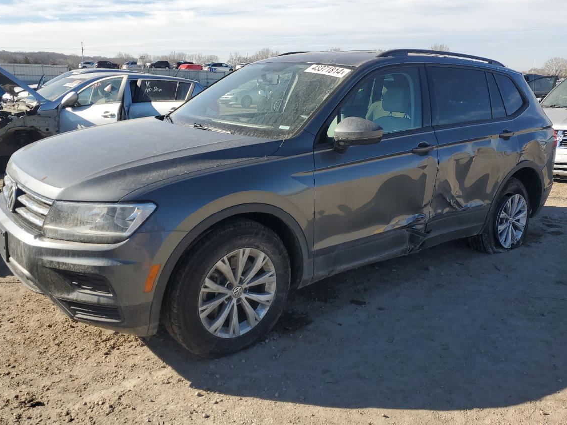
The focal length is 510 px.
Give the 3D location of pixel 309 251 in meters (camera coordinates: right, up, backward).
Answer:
(0.17, -0.26, -3.48)

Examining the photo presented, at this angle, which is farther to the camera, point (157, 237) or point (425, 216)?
point (425, 216)

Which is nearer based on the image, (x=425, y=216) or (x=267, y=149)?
(x=267, y=149)

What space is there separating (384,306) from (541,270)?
1.90m

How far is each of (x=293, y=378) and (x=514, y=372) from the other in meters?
1.41

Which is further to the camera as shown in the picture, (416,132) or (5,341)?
(416,132)

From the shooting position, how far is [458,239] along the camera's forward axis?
554cm

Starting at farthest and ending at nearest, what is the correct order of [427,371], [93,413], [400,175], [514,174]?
[514,174] → [400,175] → [427,371] → [93,413]

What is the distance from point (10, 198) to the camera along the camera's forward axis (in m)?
3.37

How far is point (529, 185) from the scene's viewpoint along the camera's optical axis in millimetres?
5471

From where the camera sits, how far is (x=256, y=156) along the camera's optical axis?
10.6ft

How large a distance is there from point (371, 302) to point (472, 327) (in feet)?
2.56

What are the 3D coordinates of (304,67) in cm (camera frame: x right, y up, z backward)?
(17, 117, -411)

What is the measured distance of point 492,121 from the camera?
4.79 meters

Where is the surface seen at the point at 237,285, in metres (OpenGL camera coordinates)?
(-0.29, -0.45, -3.17)

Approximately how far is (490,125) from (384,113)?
1347mm

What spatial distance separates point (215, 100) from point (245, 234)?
5.46 feet

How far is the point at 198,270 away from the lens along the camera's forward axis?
9.65 ft

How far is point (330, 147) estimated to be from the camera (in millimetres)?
3526

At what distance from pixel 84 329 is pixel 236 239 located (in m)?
1.37

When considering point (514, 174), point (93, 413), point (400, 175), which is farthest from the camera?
point (514, 174)

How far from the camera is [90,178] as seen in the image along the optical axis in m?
2.90

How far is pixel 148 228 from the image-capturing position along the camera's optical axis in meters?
2.73
